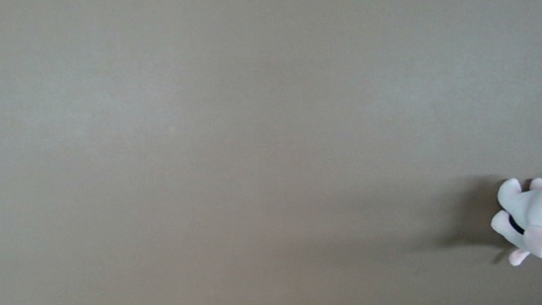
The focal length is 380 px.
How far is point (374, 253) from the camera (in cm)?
64.3
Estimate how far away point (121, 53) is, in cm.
60.4
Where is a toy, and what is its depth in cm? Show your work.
Pixel: (516, 221)
Opposite edges: (516, 180), (516, 265)
Size in the image = 265 − 180 = 85 px
Real size ≈ 13.9 cm
Depth = focal length × real size / size in the image = 380 × 13.9 / 85 = 62.1 cm
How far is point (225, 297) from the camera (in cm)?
66.6
